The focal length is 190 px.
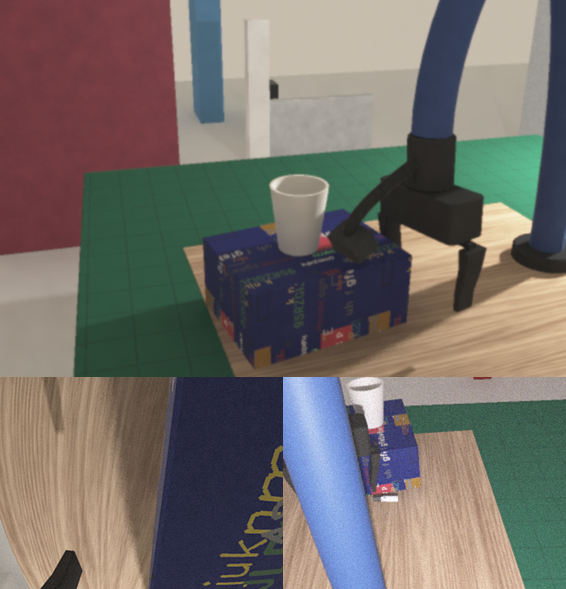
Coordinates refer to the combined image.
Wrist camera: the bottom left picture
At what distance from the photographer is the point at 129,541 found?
16.1cm

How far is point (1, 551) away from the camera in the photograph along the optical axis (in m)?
1.480

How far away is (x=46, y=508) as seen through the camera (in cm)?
15.6

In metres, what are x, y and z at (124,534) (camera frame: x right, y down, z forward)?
(-0.015, 0.043, 0.157)

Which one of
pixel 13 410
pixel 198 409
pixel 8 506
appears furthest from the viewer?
pixel 8 506

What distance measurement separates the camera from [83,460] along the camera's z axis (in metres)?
0.129

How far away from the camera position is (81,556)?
18.1cm

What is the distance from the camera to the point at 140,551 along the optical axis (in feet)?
0.543

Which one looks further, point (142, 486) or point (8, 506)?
point (8, 506)

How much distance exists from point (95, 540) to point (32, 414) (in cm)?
11.8

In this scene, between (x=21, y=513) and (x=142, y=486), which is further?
(x=21, y=513)

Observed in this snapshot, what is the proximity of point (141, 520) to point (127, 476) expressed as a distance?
40 millimetres

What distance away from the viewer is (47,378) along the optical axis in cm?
10.3

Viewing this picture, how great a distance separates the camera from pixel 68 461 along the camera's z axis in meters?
0.130

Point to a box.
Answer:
[259, 484]

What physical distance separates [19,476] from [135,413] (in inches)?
4.54

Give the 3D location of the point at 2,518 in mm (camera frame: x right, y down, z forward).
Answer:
(-160, 40, 175)

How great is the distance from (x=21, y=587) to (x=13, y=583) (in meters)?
0.229
